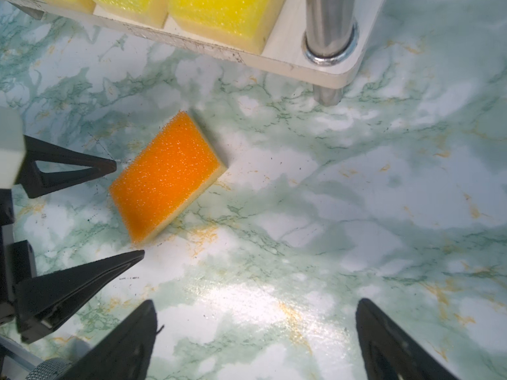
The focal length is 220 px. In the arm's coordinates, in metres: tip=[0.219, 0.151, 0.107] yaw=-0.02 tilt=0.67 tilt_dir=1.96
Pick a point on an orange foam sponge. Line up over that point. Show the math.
Orange foam sponge: at (177, 167)
Spot straight below the gripper: (288, 264)
Gap right in the picture ≈ -0.101 m
Gap up in the picture ≈ 0.083 m
Picture right, in the arm's axes = (cos(yaw), sin(yaw)) = (cos(-0.02), sin(-0.02)) = (1.000, -0.020)
Picture up, in the arm's axes = (-sin(yaw), cos(yaw)) = (0.020, 1.000)
Move = gap right × picture right + gap up × picture up = -0.101 × (1.000, -0.020) + 0.083 × (0.020, 1.000) = (-0.099, 0.085) m
Target = tip + move = (0.219, 0.151) + (-0.099, 0.085) = (0.120, 0.236) m
Length of the move = √((-0.099)² + 0.085²) = 0.130 m
Already lined up (within 0.02 m)? 0.130 ≥ 0.02, so no
